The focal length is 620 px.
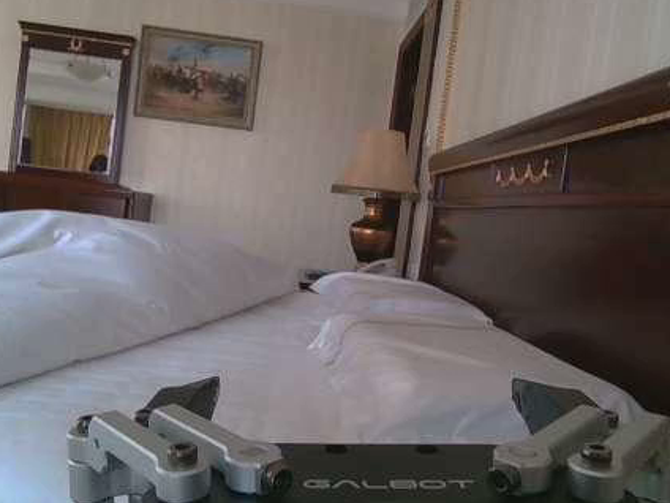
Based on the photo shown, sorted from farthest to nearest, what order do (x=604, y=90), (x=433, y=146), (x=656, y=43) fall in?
(x=433, y=146) > (x=604, y=90) > (x=656, y=43)

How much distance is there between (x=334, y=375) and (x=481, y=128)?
1.305 meters

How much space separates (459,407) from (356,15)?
3.841m

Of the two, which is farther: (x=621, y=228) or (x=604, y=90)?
(x=604, y=90)

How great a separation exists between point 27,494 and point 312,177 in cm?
364.6

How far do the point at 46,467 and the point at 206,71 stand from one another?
3.748 meters

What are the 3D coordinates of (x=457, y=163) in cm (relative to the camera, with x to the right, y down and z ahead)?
(43.0, -30.8, 216.8)

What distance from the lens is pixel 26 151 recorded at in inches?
158.78

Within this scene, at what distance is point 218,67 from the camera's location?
4.126 meters

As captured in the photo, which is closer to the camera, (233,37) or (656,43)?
(656,43)

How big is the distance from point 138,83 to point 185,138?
0.473 meters

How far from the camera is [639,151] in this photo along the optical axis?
3.510 ft

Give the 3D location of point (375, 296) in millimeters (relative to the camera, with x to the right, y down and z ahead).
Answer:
(112, 125, 1719)

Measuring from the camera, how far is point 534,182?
4.950 feet

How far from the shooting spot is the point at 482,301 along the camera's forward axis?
71.44 inches

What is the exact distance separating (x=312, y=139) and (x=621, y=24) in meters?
3.058

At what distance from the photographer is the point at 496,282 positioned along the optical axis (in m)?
1.708

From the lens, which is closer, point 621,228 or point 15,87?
point 621,228

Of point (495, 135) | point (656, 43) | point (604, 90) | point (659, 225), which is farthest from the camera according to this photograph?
point (495, 135)

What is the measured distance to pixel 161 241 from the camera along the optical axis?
1360mm

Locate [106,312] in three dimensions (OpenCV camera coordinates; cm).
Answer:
(-41.6, 11.1, 112.7)

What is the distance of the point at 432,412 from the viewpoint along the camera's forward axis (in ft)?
2.613

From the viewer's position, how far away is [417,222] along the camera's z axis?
299.2 cm
